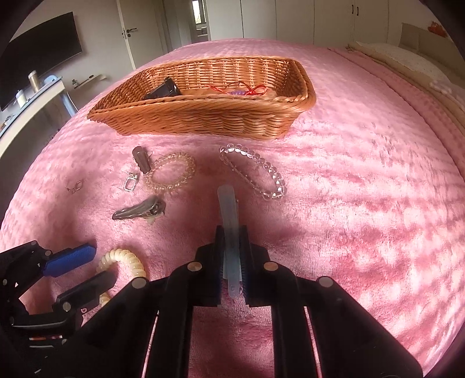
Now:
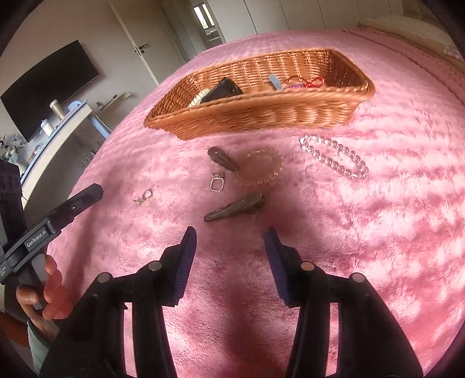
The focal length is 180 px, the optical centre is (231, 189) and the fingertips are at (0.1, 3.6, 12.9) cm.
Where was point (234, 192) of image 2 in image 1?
[141, 195]
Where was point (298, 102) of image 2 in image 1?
[217, 109]
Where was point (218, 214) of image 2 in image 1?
[122, 215]
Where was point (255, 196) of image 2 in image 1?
[152, 202]
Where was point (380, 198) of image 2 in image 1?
[293, 224]
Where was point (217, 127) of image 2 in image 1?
[149, 126]
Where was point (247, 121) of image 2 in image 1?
[176, 124]
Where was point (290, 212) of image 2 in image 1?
[184, 224]
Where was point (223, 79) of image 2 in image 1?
[165, 78]
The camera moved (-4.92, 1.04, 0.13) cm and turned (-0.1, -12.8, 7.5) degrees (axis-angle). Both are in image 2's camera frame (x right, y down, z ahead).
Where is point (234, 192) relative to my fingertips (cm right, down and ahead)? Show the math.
Match in image 1: (141, 195)
Lens distortion: too large to triangulate
Depth ≈ 16.6 cm
Right of the camera = (x - centre x) × depth / focal length = (234 - 231) × 16.6 / 180 = 0.3 cm
Down from the camera = (y - centre y) × depth / focal length = (192 - 189) × 16.6 / 180 = 0.3 cm
Offset = (right, down, depth) - fingertips = (0.3, 0.3, 16.6) - (0.1, 3.6, 12.9) = (0.2, -3.3, 3.7) cm
Would closing now pinch that exact spot? no
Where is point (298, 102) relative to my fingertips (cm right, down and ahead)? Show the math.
Match in image 1: (217, 109)
Lens distortion: too large to triangulate
Depth ≈ 14.1 cm
Right of the camera ≈ 6.0 cm
Down from the camera ≈ -7.8 cm
Offset = (right, down, depth) - fingertips = (6.0, -7.8, 14.1) - (0.1, 3.6, 12.9) = (5.9, -11.4, 1.2) cm
Would closing now pinch that exact spot? no
